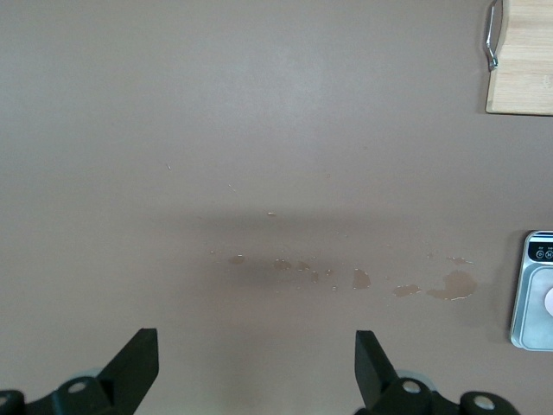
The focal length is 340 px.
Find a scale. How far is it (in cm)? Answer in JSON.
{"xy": [532, 315], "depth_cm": 53.1}
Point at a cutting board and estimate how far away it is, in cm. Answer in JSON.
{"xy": [521, 81], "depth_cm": 48.6}
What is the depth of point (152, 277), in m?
0.568
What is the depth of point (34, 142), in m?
0.526
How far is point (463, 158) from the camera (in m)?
0.519
